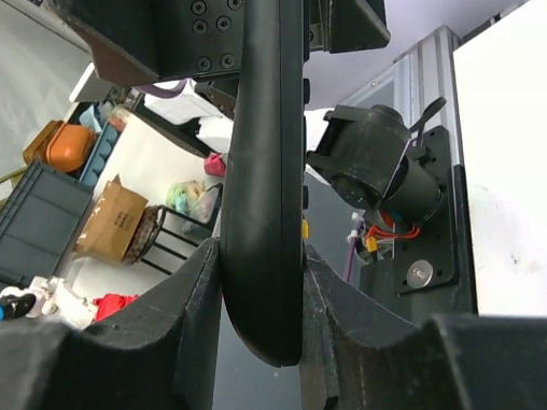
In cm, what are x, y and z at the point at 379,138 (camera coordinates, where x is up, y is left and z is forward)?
(5.9, -9.3, 37.4)

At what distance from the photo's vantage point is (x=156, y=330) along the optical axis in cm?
7.3

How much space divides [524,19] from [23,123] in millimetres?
2797

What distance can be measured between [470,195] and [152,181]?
236.6cm

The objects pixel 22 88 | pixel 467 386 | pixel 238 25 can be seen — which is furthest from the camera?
pixel 22 88

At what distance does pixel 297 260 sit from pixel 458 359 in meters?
0.085

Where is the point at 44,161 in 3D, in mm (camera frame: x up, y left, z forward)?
(245, 1300, 2371)

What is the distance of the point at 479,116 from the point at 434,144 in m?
0.055

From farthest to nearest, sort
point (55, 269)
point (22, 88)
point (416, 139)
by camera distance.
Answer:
point (22, 88)
point (55, 269)
point (416, 139)

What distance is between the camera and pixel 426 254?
422mm

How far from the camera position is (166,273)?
7.730 feet

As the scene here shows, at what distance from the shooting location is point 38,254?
2094 millimetres

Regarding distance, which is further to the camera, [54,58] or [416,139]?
[54,58]

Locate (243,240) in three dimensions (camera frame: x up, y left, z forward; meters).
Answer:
(-0.010, 0.008, 0.119)

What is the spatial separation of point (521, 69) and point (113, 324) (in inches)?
19.68

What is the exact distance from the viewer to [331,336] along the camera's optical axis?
2.94 inches

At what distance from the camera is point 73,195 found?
7.432ft

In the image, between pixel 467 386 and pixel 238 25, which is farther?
pixel 238 25

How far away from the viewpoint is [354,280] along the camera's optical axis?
0.499 meters

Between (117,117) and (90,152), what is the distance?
1.033 feet

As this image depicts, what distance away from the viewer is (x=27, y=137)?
255.9 centimetres

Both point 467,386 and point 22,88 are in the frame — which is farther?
point 22,88

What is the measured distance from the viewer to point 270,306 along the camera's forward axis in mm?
119
